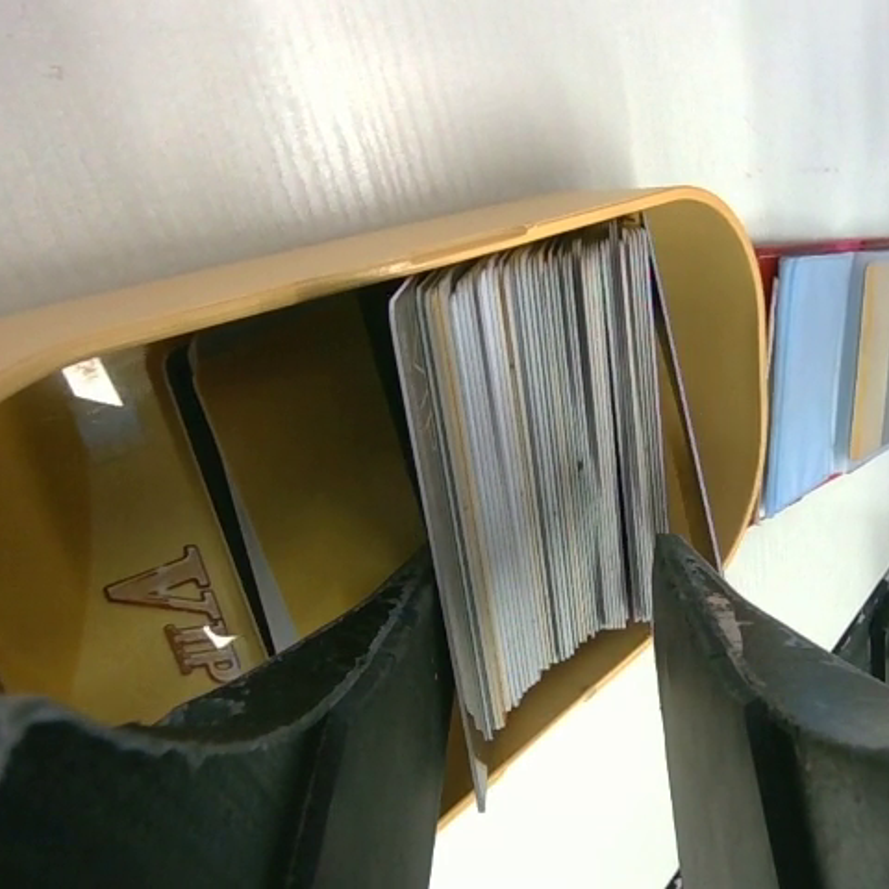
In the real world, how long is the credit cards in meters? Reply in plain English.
The overall length of the credit cards works out to 0.078 meters.
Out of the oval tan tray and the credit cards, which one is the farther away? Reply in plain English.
For the oval tan tray versus the credit cards, the deeper object is the credit cards.
